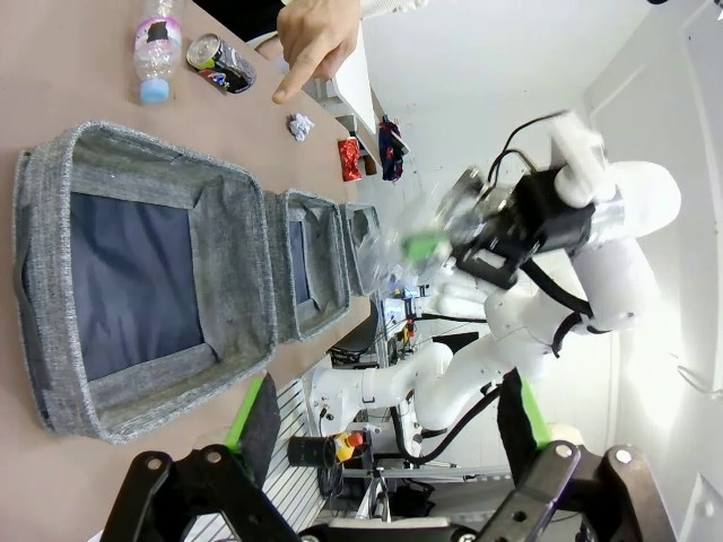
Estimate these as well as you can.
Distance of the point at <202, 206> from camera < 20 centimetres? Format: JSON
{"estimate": false}

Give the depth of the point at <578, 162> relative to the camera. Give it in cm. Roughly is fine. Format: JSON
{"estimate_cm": 31}

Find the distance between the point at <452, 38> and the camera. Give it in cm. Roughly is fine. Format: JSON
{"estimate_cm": 265}

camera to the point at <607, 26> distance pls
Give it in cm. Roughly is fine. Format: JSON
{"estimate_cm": 217}

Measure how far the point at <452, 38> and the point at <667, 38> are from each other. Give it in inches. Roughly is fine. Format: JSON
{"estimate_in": 62}

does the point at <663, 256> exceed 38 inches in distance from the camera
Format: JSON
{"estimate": true}

